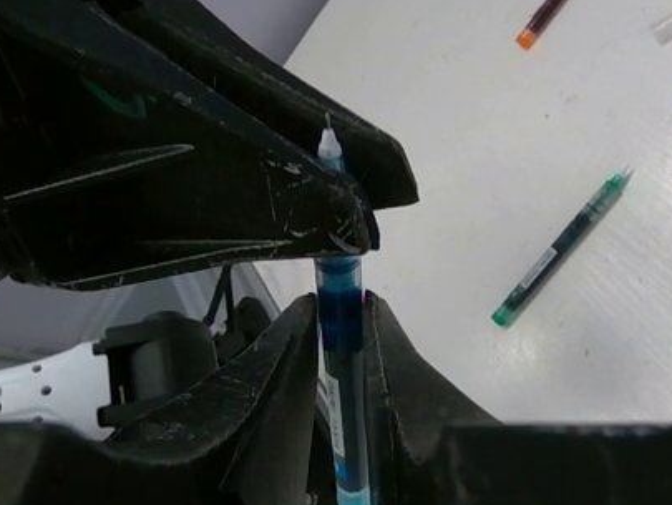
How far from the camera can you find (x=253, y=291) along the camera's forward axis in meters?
0.593

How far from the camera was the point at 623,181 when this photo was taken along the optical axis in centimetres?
37.9

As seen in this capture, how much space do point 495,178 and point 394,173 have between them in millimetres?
337

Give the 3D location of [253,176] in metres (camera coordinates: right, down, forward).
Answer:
(-0.015, -0.014, 0.122)

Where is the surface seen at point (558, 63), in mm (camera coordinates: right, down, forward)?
(150, -127, 430)

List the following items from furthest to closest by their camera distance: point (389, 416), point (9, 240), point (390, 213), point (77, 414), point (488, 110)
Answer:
1. point (390, 213)
2. point (488, 110)
3. point (77, 414)
4. point (9, 240)
5. point (389, 416)

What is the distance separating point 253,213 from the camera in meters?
0.127

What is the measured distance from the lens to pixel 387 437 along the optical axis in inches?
3.03

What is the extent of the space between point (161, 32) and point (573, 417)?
32.6 cm

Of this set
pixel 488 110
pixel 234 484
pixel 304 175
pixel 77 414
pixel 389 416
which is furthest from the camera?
pixel 488 110

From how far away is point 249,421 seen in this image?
0.267 feet

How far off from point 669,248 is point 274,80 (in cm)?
30.4

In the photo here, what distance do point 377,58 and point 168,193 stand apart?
1.478 ft

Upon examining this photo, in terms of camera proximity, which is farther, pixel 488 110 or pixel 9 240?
pixel 488 110

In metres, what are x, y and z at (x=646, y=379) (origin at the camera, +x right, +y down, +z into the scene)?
(0.167, 0.068, 0.346)

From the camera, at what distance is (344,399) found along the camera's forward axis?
0.153m

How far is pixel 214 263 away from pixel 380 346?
0.044 metres

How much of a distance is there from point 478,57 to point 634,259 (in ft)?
0.651

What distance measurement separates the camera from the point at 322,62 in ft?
1.980

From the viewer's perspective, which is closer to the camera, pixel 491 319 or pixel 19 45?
pixel 19 45

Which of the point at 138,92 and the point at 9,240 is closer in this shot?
the point at 138,92

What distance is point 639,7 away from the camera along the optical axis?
0.398 metres

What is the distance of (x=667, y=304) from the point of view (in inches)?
13.67
